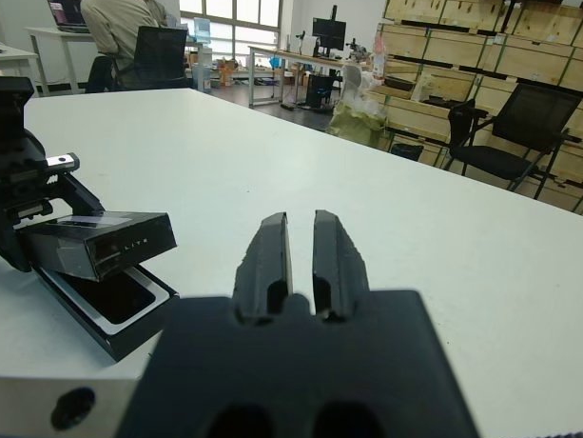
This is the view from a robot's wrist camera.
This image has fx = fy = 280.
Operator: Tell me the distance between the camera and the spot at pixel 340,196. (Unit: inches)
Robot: about 16.4 inches
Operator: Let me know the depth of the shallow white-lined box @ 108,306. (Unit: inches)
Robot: about 7.5 inches
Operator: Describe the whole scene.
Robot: A dark gripper with two fingers points out over a mostly empty white table, and at the left a black box sits partly open beside another dark mechanical device. Behind the table are a seated person, desks with equipment, and windows. On the right, a black office chair stands in front of stacked wooden crates.
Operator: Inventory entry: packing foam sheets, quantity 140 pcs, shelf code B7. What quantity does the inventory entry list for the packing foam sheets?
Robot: 140 pcs
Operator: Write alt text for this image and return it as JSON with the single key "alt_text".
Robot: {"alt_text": "View over a dark two-fingered gripper above a white table, with an open black box on the left and chairs and wooden crates in the background"}
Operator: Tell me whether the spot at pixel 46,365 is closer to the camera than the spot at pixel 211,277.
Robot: yes
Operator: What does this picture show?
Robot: A dark two-fingered gripper reaches over a white table, with an open black box at the left and an office or workshop space behind.
